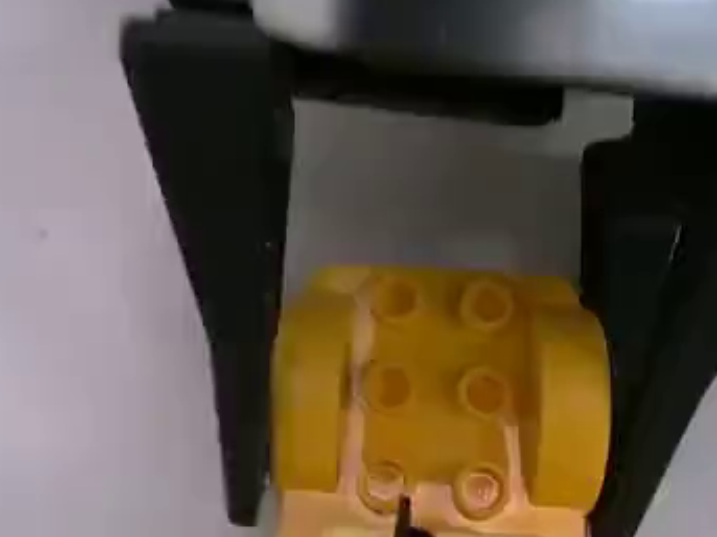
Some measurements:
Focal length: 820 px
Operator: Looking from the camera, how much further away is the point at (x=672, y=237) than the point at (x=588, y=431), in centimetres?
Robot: roughly 2.1 cm
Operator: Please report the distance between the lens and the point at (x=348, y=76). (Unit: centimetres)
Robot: roughly 14.0 cm
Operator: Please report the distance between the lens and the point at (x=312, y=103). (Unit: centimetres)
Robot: roughly 18.7 cm
